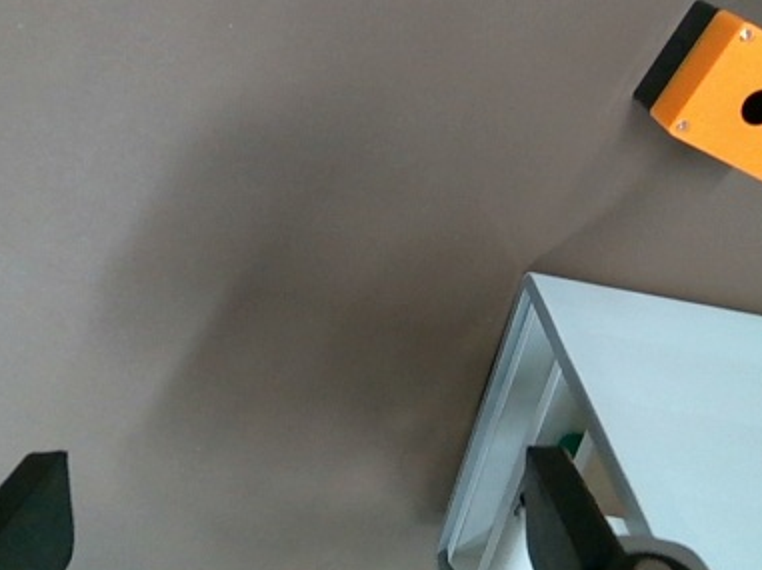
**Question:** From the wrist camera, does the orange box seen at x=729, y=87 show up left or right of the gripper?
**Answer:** Confirmed: right.

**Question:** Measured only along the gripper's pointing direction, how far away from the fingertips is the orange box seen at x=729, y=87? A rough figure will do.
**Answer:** The orange box seen at x=729, y=87: 27 cm.

